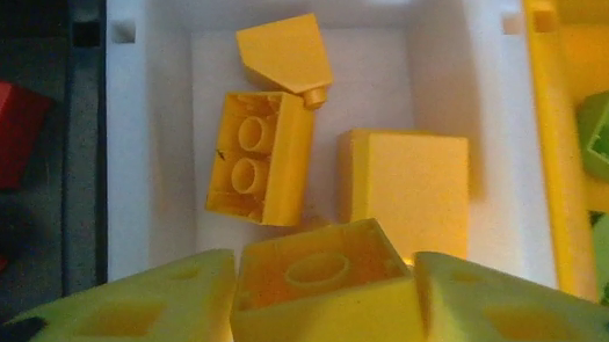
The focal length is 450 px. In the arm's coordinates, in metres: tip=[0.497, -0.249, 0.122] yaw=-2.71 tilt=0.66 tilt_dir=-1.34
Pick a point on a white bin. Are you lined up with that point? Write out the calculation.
White bin: pixel (132, 121)
Going straight down, the gripper lands at: (323, 274)
Offset right in the image ≈ -0.048 m
Offset up in the image ≈ 0.034 m
Image right, in the arm's axes = (cos(yaw), sin(yaw)) = (cos(-2.71), sin(-2.71)) = (-0.908, -0.418)
Image up, in the arm's axes = (-sin(yaw), cos(yaw)) = (0.418, -0.908)
Move = offset right × image right + offset up × image up = -0.048 × (-0.908, -0.418) + 0.034 × (0.418, -0.908) = (0.058, -0.011) m
Goal = tip + move = (0.497, -0.249) + (0.058, -0.011) = (0.555, -0.260) m
Length of the move = √(0.058² + (-0.011)²) = 0.059 m
Lined up (within 0.02 m)? 0.059 ≥ 0.02, so no
